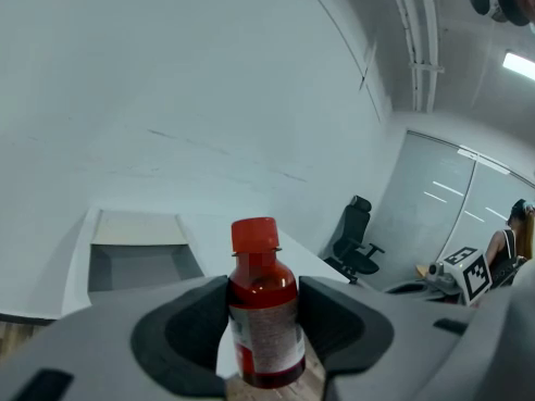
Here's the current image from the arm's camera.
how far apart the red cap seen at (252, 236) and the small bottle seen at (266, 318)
About 0.045 metres

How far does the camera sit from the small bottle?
About 0.073 metres

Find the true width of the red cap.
About 0.026 metres

